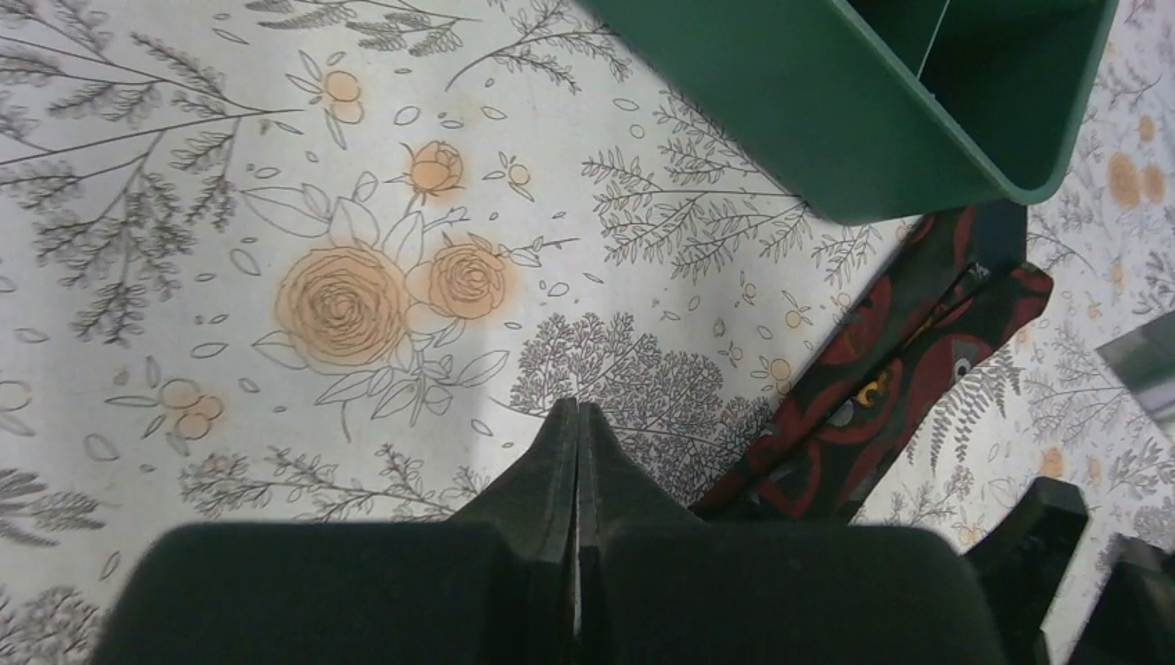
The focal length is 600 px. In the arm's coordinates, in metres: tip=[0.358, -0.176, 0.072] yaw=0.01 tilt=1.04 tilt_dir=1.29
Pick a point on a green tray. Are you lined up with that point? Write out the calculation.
Green tray: at (899, 103)
Going straight down, the gripper lands at: (502, 409)
Offset right in the image ≈ 0.107 m
Offset up in the image ≈ 0.100 m
Image right, in the arm's axes = (cos(yaw), sin(yaw)) = (cos(0.01), sin(0.01)) = (1.000, 0.010)
Image up, in the arm's axes = (-sin(yaw), cos(yaw)) = (-0.010, 1.000)
Move = offset right * image right + offset up * image up = 0.107 * (1.000, 0.010) + 0.100 * (-0.010, 1.000) = (0.106, 0.101) m
New position = tip + move = (0.358, -0.176) + (0.106, 0.101) = (0.464, -0.075) m
Distance to move = sqrt(0.106^2 + 0.101^2) = 0.146 m
Lined up (within 0.02 m)? 0.146 >= 0.02, so no
